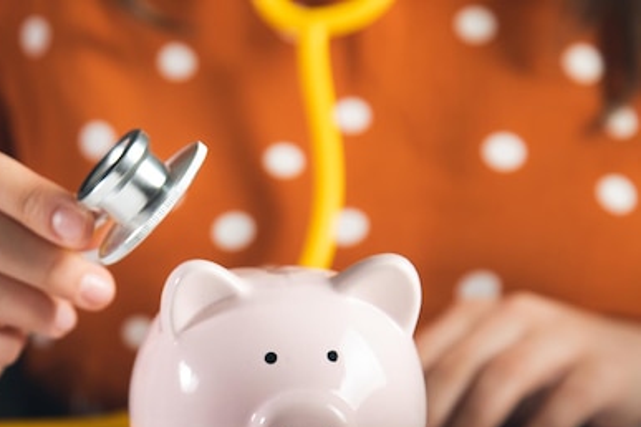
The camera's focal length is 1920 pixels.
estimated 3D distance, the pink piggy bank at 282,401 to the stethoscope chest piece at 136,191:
3.0 in
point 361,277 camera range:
23.3 in
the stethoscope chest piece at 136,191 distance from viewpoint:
22.7 in
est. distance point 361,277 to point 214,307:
1.8 in
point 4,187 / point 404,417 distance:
6.5 in
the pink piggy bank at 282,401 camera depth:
22.5 in
